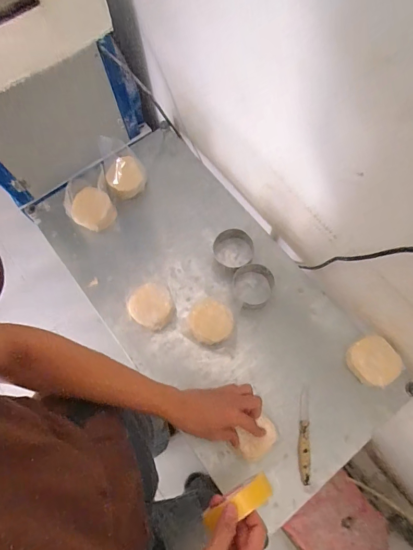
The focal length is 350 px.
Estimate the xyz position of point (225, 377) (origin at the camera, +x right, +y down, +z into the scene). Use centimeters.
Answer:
(3.5, 19.5, 65.8)

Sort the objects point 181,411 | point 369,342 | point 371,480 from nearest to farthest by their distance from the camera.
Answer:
1. point 181,411
2. point 369,342
3. point 371,480

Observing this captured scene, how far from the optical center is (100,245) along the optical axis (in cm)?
79.0

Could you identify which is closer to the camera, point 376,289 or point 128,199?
point 376,289

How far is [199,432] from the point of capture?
0.53m

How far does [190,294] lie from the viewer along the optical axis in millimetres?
724

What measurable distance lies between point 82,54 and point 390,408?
857 millimetres

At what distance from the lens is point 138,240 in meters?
0.79

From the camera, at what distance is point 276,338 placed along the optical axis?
690 mm

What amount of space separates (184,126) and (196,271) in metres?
0.36

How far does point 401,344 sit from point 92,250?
0.65 meters

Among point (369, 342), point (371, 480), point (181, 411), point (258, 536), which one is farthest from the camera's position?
point (371, 480)

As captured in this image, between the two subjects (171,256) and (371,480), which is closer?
(171,256)

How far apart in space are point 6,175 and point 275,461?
0.80m

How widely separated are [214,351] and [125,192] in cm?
39.3

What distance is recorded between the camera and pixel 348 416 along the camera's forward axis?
0.62 meters

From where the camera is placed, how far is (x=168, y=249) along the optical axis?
772 millimetres

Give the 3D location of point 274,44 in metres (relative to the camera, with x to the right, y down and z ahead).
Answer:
(0.113, -0.386, 0.581)

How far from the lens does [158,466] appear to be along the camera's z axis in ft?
4.09

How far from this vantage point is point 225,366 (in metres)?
0.67

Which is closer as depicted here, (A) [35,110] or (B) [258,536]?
(B) [258,536]

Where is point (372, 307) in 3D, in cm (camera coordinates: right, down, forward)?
(29.7, 5.8, 62.3)

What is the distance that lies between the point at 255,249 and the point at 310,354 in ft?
0.81
